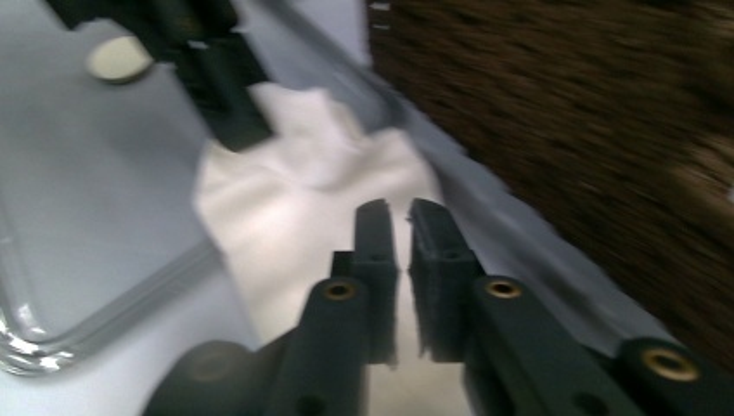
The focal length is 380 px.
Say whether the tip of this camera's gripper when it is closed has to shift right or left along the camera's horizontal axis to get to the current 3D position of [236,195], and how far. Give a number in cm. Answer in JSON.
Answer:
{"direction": "left", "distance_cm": 5.5}

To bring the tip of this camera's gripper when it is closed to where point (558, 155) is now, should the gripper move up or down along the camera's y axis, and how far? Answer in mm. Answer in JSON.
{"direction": "up", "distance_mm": 26}

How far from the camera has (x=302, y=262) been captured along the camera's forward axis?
0.131m

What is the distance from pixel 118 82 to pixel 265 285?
165 mm

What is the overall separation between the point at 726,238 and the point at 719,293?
0.079 ft

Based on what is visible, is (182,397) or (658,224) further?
(658,224)

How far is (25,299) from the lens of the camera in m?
0.156

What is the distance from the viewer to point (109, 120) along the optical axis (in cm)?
20.1

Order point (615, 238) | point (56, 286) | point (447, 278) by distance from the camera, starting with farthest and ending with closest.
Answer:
point (56, 286) → point (615, 238) → point (447, 278)

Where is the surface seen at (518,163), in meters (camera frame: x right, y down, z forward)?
(0.063, -0.018, 0.156)

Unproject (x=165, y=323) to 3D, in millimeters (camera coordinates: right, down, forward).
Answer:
(-80, 46, 149)

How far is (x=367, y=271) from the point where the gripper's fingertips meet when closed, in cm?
4.4

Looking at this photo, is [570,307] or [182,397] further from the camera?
[570,307]

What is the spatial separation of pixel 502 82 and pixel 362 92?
8.2 centimetres

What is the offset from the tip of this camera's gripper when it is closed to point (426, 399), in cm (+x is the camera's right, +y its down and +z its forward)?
(1.2, 5.8, 1.4)

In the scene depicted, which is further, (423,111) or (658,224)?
(423,111)

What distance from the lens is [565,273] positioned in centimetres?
15.4

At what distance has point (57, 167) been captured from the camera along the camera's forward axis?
18.7 centimetres

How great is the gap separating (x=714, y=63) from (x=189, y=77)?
0.494ft

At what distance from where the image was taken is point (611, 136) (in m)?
0.116

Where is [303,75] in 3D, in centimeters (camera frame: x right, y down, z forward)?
(-3.5, -7.4, 21.1)

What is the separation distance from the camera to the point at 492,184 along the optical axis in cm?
17.5

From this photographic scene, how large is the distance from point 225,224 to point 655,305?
0.528 feet

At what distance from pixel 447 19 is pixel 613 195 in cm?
8.9

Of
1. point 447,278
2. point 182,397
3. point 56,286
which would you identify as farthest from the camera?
point 56,286

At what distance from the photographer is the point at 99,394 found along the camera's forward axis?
0.138 metres

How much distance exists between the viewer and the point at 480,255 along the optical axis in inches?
6.27
